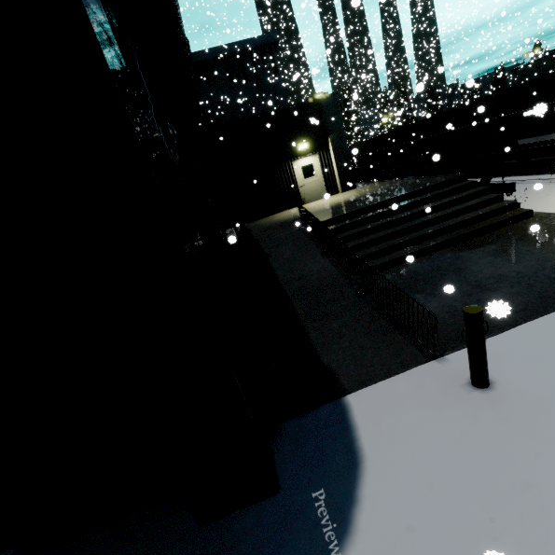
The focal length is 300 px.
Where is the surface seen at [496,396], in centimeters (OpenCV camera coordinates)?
(279, 151, 375)

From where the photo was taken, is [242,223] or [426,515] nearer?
[426,515]

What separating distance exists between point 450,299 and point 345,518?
4797 mm

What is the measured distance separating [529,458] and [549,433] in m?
0.44

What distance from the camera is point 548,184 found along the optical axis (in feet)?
37.4

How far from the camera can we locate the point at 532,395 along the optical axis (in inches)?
143

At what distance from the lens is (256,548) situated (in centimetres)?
303

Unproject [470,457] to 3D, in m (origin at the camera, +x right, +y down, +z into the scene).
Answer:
(2.08, 1.93, 3.19)

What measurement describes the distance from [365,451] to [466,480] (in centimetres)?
105

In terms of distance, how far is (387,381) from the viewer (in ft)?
14.9

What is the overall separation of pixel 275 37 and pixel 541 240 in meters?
30.1

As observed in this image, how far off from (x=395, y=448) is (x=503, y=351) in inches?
93.1

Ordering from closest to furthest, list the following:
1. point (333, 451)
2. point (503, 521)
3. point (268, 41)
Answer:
point (503, 521)
point (333, 451)
point (268, 41)

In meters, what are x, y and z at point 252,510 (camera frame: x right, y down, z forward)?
(-0.27, 2.60, 3.38)

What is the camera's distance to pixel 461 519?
2723mm

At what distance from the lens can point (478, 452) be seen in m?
3.21

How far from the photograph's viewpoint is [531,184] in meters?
13.1

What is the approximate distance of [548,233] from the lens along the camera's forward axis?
7771mm

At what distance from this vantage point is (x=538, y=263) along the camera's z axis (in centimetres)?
653

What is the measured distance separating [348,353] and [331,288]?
6.72ft

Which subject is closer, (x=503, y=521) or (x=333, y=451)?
(x=503, y=521)

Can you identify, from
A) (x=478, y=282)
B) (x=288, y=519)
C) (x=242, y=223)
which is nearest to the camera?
(x=288, y=519)

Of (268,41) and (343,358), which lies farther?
(268,41)
